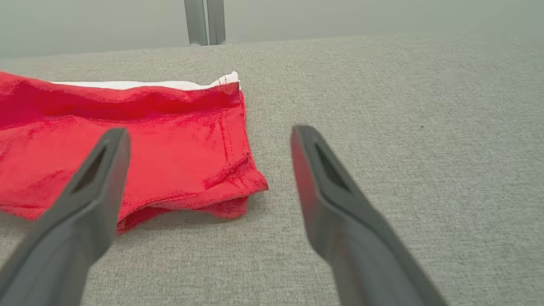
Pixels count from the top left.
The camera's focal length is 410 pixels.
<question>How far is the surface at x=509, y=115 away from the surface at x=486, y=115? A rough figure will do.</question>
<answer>2 cm.</answer>
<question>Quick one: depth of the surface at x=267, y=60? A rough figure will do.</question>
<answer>45 cm.</answer>
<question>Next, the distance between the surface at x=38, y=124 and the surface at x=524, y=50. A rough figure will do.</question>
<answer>49 cm.</answer>
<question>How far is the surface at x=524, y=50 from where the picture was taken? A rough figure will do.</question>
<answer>47 cm.</answer>
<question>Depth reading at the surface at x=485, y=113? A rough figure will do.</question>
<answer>36 cm.</answer>
